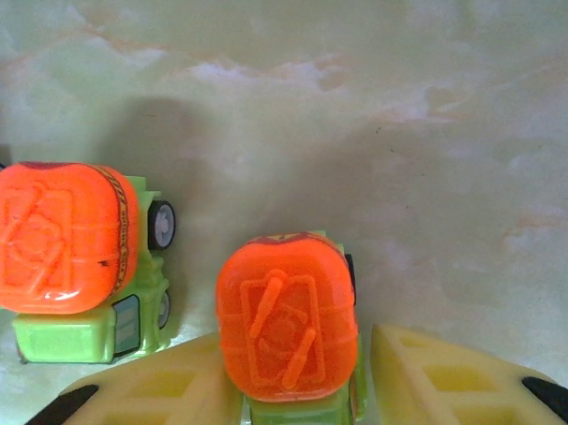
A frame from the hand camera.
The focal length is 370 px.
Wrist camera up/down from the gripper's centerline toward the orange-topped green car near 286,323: up
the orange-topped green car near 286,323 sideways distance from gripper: left 0.005 m
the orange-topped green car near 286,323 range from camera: 0.063 m
